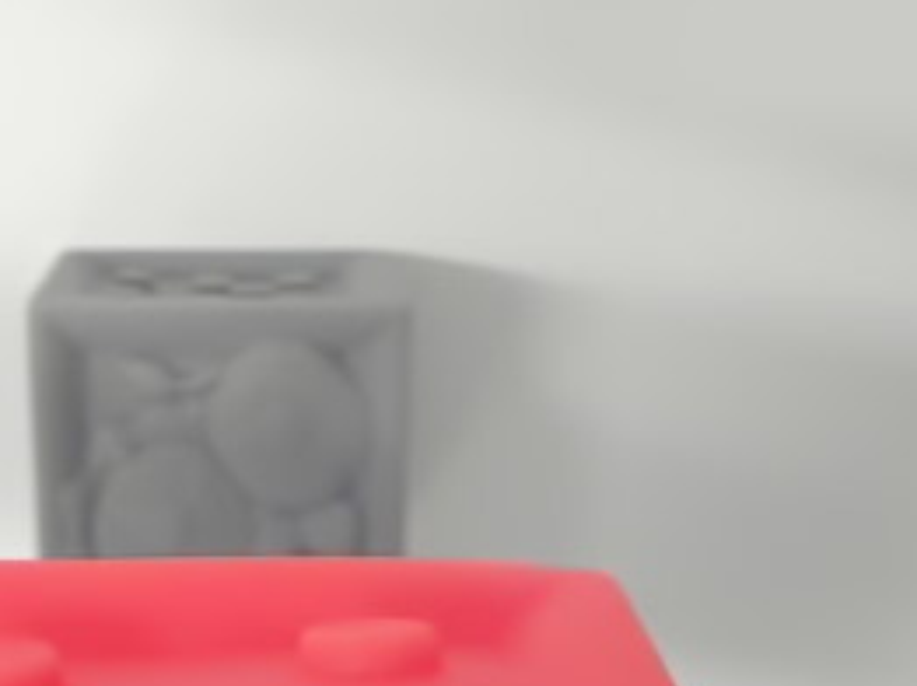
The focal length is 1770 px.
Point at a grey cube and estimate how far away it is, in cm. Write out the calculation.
Pixel: (215, 386)
Endpoints: (36, 402), (404, 402)
Size in pixels = 404 − 36 = 368 px
Actual size ≈ 5.1 cm
Distance = focal length × actual size ÷ size in pixels = 1770 × 5.1 ÷ 368 = 24.5 cm
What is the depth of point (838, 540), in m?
0.31
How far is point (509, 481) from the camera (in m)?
0.30
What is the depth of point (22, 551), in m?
0.31
